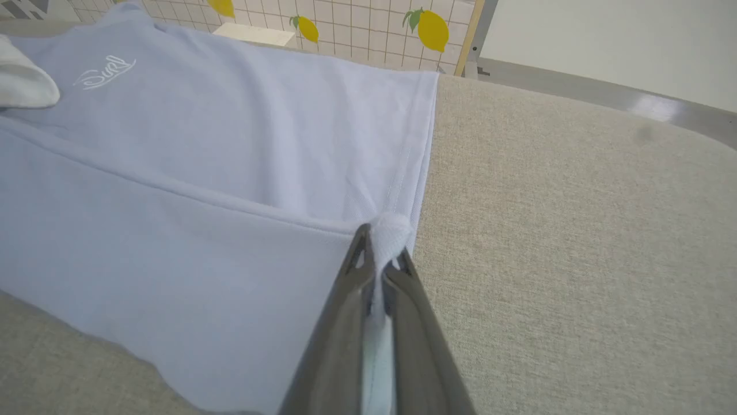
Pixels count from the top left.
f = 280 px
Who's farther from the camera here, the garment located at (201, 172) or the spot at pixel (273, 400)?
garment located at (201, 172)

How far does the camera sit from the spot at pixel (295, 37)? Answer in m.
0.792

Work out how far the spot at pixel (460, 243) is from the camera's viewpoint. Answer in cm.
17.8

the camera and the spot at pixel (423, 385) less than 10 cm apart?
Yes.

